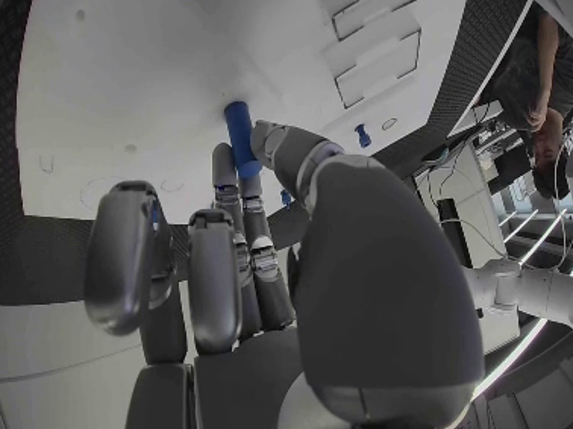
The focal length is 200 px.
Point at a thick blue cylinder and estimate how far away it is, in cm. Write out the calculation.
Location: (247, 165)
Opposite edges: (233, 102), (251, 176)
Span in the image = sqrt((251 - 233)**2 + (176 - 102)**2) = 76 px
Actual span ~ 4.4 cm
Depth = focal length * actual span / span in the image = 200 * 4.4 / 76 = 11.6 cm
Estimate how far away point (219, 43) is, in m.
0.092
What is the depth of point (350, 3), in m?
0.088
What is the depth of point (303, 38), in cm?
11.0
